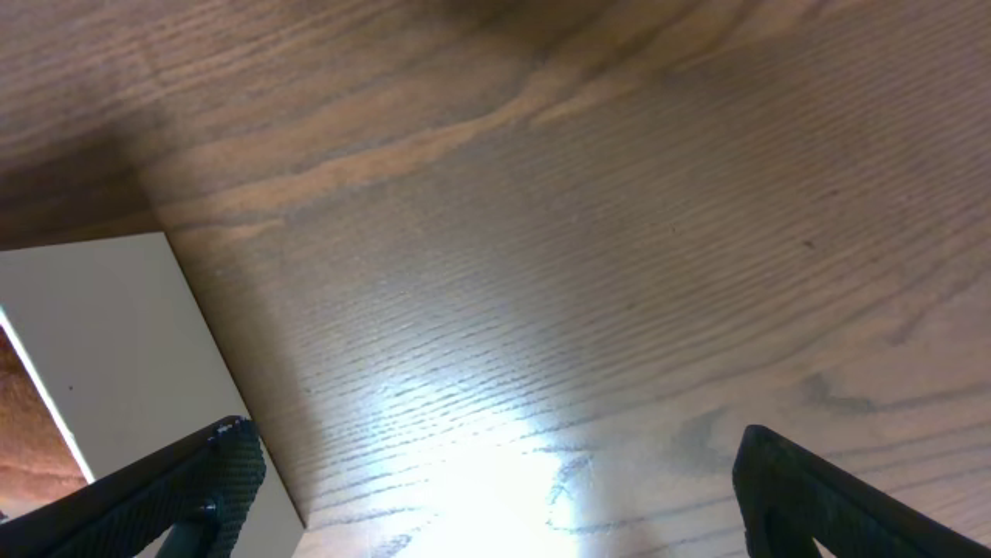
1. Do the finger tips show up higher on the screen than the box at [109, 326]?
no
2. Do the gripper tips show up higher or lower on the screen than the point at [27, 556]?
higher
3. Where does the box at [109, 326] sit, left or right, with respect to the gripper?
left
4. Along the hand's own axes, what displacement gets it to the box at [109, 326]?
left 157 mm / down 32 mm / forward 104 mm
